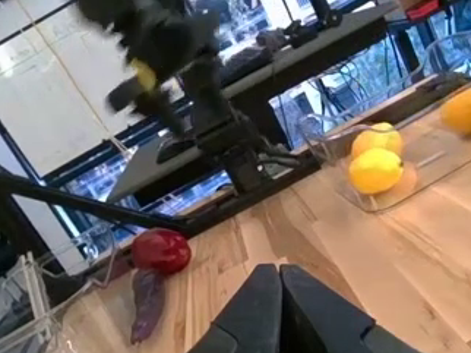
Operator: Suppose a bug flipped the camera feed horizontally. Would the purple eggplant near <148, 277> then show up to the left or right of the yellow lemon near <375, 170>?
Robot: right
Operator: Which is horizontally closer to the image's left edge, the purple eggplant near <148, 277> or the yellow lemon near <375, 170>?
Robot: the purple eggplant
